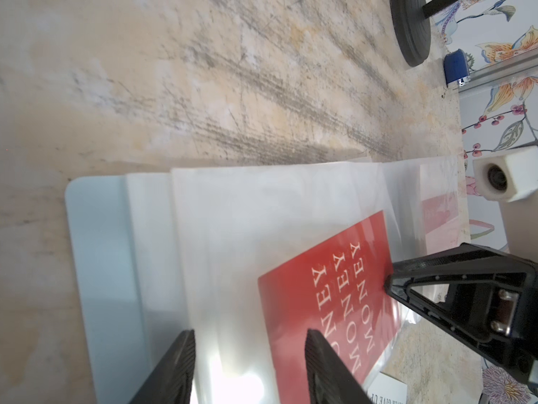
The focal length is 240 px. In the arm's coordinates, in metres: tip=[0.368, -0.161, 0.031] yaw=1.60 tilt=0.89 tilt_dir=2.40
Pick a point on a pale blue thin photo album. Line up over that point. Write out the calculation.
Pale blue thin photo album: pixel (98, 259)
Going straight down, the gripper lands at: (234, 336)
Offset right in the picture ≈ -0.051 m
Offset up in the picture ≈ 0.034 m
Picture right, in the arm's axes = (cos(yaw), sin(yaw)) = (cos(1.60), sin(1.60)) = (-0.029, 1.000)
Picture up, in the arm's axes = (-sin(yaw), cos(yaw)) = (-1.000, -0.029)
Move = offset right × picture right + offset up × picture up = -0.051 × (-0.029, 1.000) + 0.034 × (-1.000, -0.029) = (-0.033, -0.052) m
Goal = tip + move = (0.368, -0.161) + (-0.033, -0.052) = (0.335, -0.213) m
Length of the move = √((-0.033)² + (-0.052)²) = 0.062 m
Lined up already (within 0.02 m)? 0.062 ≥ 0.02, so no
